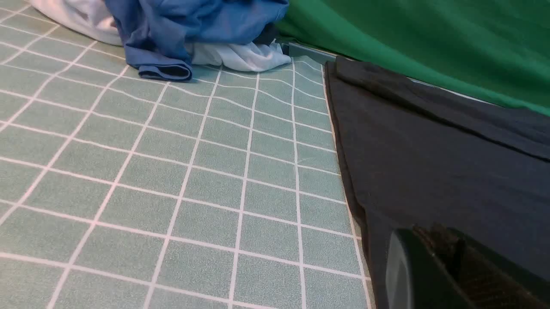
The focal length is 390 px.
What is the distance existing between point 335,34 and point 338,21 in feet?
0.065

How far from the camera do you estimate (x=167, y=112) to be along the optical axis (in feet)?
1.245

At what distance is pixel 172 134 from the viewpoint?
1.169 feet

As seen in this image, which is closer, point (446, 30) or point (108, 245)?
point (108, 245)

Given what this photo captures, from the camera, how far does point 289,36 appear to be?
636mm

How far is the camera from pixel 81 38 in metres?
0.440

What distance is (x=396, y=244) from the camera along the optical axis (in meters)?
0.110

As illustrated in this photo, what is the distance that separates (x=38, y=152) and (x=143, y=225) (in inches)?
4.07

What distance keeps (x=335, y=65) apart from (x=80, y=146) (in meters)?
0.400

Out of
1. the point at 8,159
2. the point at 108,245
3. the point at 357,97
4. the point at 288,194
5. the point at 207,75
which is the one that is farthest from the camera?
the point at 357,97

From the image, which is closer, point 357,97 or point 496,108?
point 357,97

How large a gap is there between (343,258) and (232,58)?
0.288 metres

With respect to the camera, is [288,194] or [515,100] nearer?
[288,194]

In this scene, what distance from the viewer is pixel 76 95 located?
35.8 cm

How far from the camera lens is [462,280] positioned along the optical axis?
94 millimetres

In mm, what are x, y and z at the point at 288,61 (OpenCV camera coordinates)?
(16, -138, 546)

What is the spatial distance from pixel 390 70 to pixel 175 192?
0.467 meters

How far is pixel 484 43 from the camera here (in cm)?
64.0

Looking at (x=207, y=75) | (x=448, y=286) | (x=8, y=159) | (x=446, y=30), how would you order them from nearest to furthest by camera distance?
(x=448, y=286), (x=8, y=159), (x=207, y=75), (x=446, y=30)

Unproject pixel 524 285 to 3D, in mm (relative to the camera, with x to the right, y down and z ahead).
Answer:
(56, 29, 88)

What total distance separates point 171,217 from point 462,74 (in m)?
0.586

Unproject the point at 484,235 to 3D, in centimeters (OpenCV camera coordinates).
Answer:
(20.1, 7.4, 37.7)

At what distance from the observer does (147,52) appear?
429 millimetres
